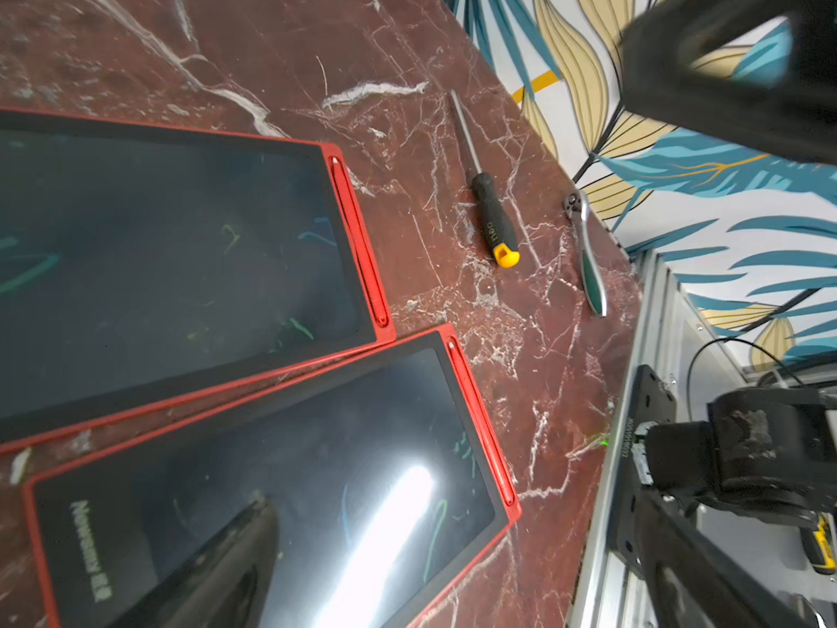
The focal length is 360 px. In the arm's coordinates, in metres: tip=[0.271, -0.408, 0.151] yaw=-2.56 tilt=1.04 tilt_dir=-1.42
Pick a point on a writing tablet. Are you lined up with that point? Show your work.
Writing tablet: at (305, 458)
Where the gripper would land, going straight down: (311, 495)
Offset right in the picture: about -0.007 m
Offset up in the picture: about 0.017 m
Picture right, in the arm's axes = (cos(yaw), sin(yaw)) = (cos(-2.56), sin(-2.56)) = (-0.836, -0.549)
Picture up, in the arm's axes = (-sin(yaw), cos(yaw)) = (0.549, -0.836)
Move = offset right * picture right + offset up * picture up = -0.007 * (-0.836, -0.549) + 0.017 * (0.549, -0.836) = (0.015, -0.010) m
Target = tip + move = (0.271, -0.408) + (0.015, -0.010) = (0.286, -0.418) m
Length of the move = sqrt(0.015^2 + (-0.010)^2) = 0.018 m
Lined up (within 0.02 m)? 0.018 < 0.02, so yes
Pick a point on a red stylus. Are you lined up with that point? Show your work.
Red stylus: at (479, 423)
Where the gripper would land, going straight down: (311, 495)
Offset right in the picture: about 0.115 m
Offset up in the picture: about 0.043 m
Picture right, in the arm's axes = (cos(yaw), sin(yaw)) = (cos(-2.56), sin(-2.56)) = (-0.836, -0.549)
Picture up, in the arm's axes = (-sin(yaw), cos(yaw)) = (0.549, -0.836)
Move = offset right * picture right + offset up * picture up = 0.115 * (-0.836, -0.549) + 0.043 * (0.549, -0.836) = (-0.073, -0.099) m
Target = tip + move = (0.271, -0.408) + (-0.073, -0.099) = (0.198, -0.507) m
Length of the move = sqrt((-0.073)^2 + (-0.099)^2) = 0.123 m
Lined up (within 0.02 m)? 0.123 >= 0.02, so no
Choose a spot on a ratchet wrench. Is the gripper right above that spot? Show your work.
Ratchet wrench: at (589, 257)
Where the gripper would land, going straight down: (311, 495)
Offset right in the picture: about 0.267 m
Offset up in the picture: about 0.224 m
Picture right, in the arm's axes = (cos(yaw), sin(yaw)) = (cos(-2.56), sin(-2.56)) = (-0.836, -0.549)
Picture up, in the arm's axes = (-sin(yaw), cos(yaw)) = (0.549, -0.836)
Move = offset right * picture right + offset up * picture up = 0.267 * (-0.836, -0.549) + 0.224 * (0.549, -0.836) = (-0.100, -0.334) m
Target = tip + move = (0.271, -0.408) + (-0.100, -0.334) = (0.171, -0.742) m
Length of the move = sqrt((-0.100)^2 + (-0.334)^2) = 0.349 m
Lined up (within 0.02 m)? 0.349 >= 0.02, so no
